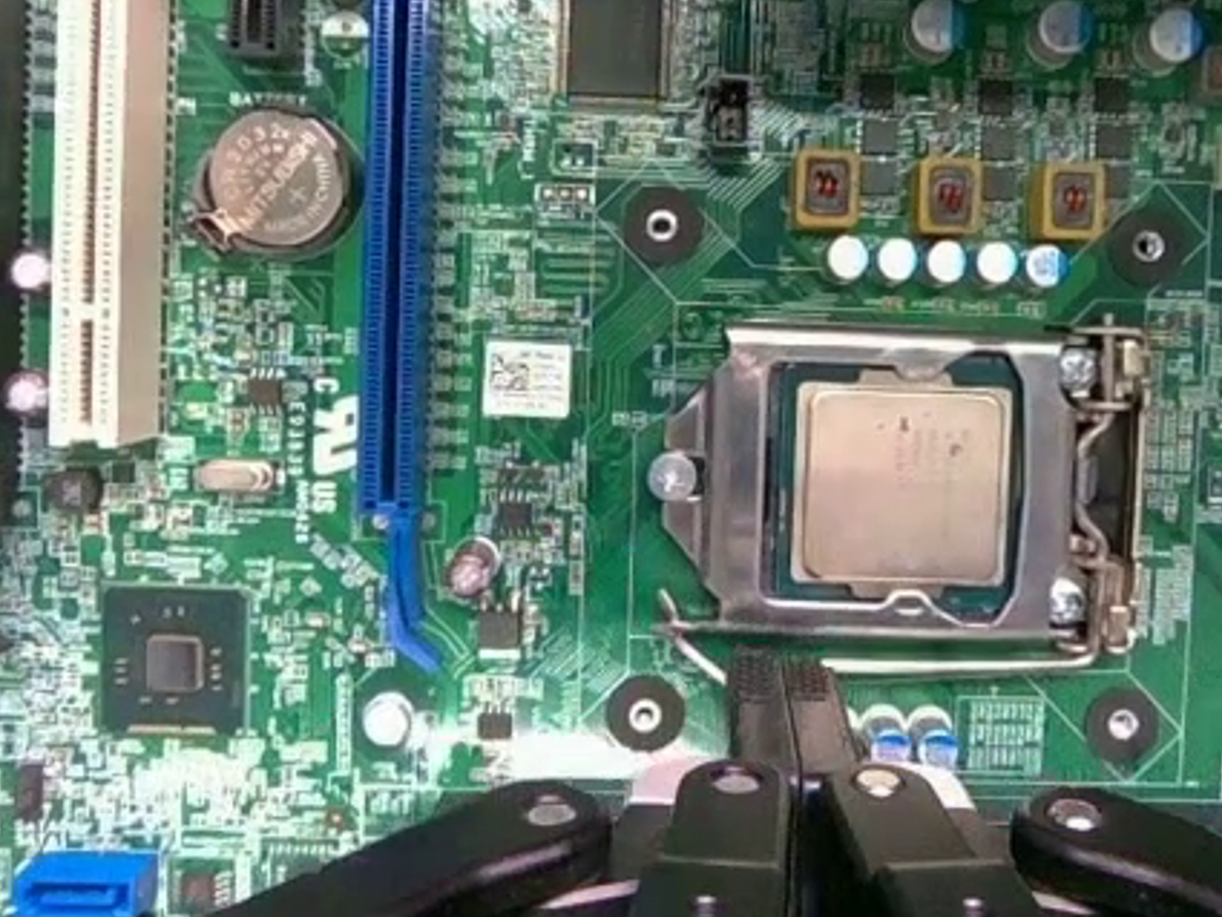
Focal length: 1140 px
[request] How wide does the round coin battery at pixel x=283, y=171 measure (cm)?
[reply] Approximately 2.3 centimeters.
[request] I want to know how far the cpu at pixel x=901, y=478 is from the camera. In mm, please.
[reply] Approximately 171 millimeters.
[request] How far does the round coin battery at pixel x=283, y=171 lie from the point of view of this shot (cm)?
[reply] Approximately 16.5 centimeters.
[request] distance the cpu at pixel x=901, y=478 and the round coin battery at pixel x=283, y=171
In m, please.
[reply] Approximately 0.102 meters.
